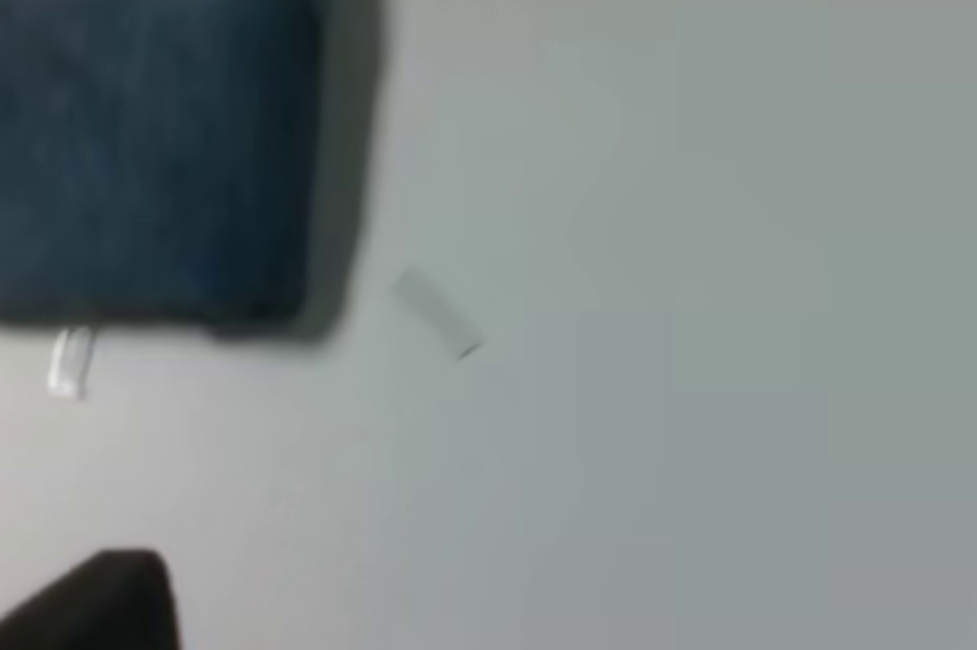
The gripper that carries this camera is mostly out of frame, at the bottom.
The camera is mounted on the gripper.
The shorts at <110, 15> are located three hundred fourteen millimetres from the end effector's fingertips.
